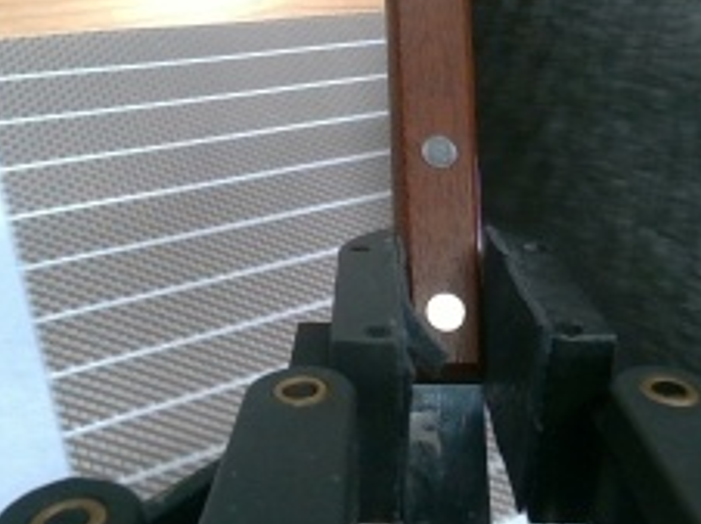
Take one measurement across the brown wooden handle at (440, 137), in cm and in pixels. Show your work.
Actual span ~ 1.3 cm
Edges: (391, 139), (471, 136)
Span in pixels = sqrt((471 - 391)**2 + (139 - 136)**2) = 80 px
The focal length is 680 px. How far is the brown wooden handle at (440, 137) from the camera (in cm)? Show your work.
Depth = focal length * actual span / span in pixels = 680 * 1.3 / 80 = 11.1 cm
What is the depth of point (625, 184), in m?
0.203
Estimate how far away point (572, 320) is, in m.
0.077
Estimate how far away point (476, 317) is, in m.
0.101
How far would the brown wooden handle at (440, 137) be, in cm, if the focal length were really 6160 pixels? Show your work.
Depth = focal length * actual span / span in pixels = 6160 * 1.3 / 80 = 100.1 cm
